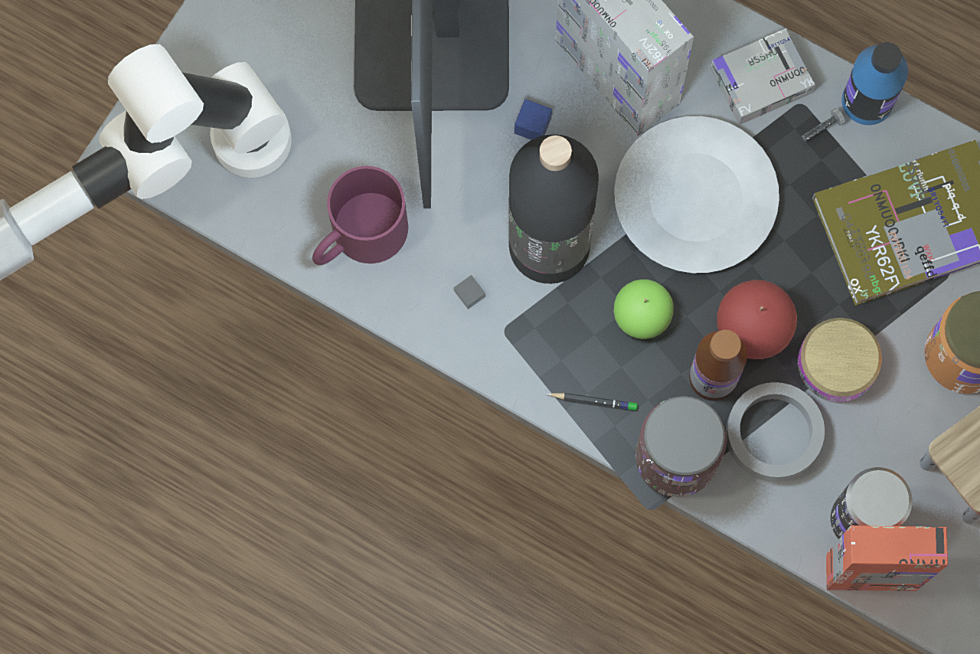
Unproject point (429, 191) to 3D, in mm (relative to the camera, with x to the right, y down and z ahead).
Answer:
(-61, -137, 2312)

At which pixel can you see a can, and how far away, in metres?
(839, 360), 2.408 metres

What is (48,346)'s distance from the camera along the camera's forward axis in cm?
338.9

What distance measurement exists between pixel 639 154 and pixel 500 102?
163mm

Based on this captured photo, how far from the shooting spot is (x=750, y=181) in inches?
97.85

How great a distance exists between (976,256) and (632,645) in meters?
1.026

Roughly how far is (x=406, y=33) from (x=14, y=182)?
111.8cm

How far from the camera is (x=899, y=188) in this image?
8.114ft

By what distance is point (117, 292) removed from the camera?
11.186ft

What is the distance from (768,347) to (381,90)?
510 millimetres

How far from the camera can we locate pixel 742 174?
2.490 m

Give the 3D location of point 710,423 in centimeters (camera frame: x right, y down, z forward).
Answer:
(22.2, 9.7, 231.4)

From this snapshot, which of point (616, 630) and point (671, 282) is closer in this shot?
point (671, 282)

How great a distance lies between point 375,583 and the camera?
3.298 metres

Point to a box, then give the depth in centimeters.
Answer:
(886, 557), 221.0 centimeters

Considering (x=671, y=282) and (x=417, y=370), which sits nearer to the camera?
(x=671, y=282)

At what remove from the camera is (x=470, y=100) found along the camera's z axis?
2510 millimetres

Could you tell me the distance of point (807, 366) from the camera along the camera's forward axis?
2407mm

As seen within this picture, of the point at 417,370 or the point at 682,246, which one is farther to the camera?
the point at 417,370
